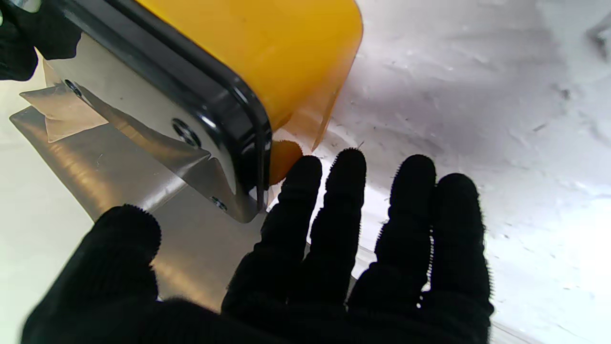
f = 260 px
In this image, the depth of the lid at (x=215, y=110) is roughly 8.1 centimetres.
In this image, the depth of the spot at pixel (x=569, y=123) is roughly 8.2 centimetres.
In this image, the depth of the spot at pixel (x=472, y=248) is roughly 9.2 centimetres.
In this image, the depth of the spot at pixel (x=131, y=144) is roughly 49.1 centimetres.
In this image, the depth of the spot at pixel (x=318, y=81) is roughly 9.9 centimetres.
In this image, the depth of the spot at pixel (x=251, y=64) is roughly 8.1 centimetres.
